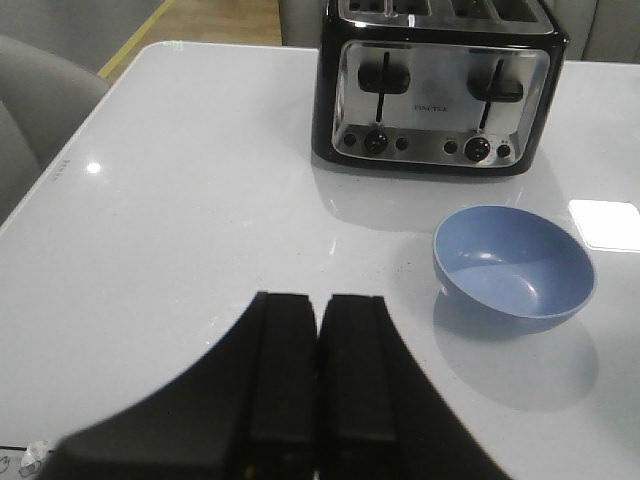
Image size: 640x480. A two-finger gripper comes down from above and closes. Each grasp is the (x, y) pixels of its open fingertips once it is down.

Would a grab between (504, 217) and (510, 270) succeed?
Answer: Yes

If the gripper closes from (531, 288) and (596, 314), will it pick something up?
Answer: Yes

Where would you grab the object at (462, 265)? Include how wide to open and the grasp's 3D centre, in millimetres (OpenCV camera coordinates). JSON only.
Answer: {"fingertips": [[463, 345], [481, 297]], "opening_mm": 56, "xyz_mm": [126, 85, 408]}

